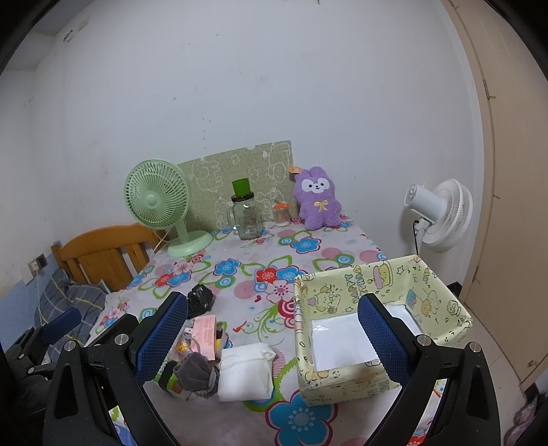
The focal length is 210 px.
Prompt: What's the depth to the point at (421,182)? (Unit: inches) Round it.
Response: 29 in

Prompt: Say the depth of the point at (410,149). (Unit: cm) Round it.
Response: 67 cm

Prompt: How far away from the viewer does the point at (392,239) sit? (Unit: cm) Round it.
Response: 83 cm

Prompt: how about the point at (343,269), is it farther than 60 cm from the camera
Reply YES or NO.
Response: NO

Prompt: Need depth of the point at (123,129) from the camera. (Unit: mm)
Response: 620 mm

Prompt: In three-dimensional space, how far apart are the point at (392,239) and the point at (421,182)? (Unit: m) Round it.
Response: 0.29 m

